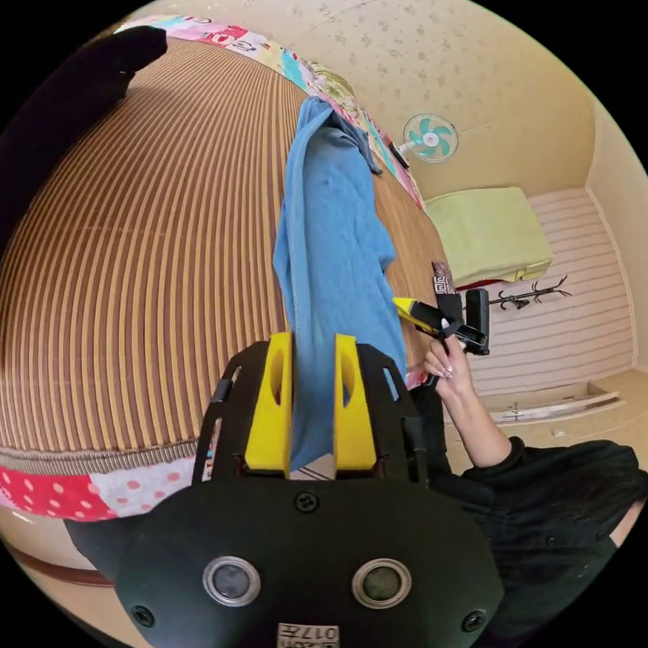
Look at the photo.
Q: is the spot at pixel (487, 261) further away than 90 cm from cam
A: Yes
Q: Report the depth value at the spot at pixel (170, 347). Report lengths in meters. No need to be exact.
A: 0.12 m
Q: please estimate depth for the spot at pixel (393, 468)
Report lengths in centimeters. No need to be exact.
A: 6 cm
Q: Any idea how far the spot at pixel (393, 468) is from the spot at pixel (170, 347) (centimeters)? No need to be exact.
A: 15 cm
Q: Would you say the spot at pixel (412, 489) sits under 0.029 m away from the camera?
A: No
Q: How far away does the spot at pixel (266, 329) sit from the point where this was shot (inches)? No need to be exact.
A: 7 in
